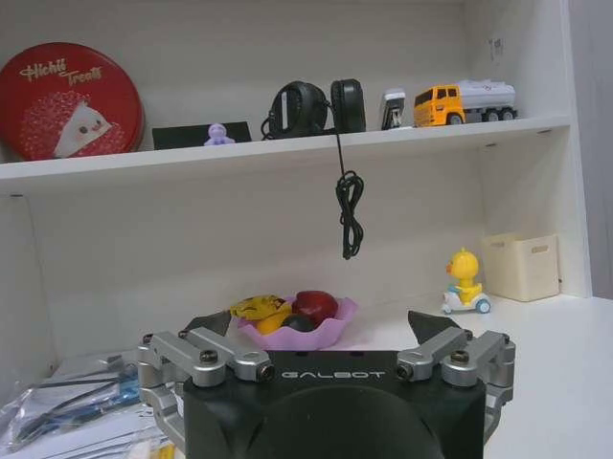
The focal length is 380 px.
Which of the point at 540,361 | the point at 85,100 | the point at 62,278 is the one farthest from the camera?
the point at 62,278

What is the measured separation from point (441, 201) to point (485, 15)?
0.419 m

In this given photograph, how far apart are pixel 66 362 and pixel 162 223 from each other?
0.299 m

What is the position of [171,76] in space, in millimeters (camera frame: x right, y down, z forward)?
(-249, -302, 713)

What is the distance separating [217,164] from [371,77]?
44.3 centimetres

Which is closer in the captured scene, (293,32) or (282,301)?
(282,301)

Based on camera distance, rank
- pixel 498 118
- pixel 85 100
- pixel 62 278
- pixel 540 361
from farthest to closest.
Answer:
pixel 498 118 → pixel 62 278 → pixel 85 100 → pixel 540 361

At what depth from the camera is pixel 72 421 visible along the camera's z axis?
1.497ft

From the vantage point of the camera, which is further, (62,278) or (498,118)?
(498,118)

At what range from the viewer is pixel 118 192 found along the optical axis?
2.274ft

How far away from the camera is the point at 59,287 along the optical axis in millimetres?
675

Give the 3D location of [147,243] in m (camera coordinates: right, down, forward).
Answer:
(-0.295, 0.019, 0.712)

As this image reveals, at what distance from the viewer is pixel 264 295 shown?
700mm

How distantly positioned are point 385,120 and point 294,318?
0.388 m

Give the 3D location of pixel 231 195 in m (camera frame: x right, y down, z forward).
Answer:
(-0.141, -0.076, 0.748)

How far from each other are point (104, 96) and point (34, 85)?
0.337 feet

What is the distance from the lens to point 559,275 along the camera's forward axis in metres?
0.743

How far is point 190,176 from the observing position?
25.91 inches

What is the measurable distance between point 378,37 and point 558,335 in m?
0.678

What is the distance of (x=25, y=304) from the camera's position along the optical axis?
59.1cm

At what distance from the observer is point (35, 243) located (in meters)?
0.661

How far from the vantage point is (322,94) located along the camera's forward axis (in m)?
0.576

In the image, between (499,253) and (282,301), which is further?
(499,253)
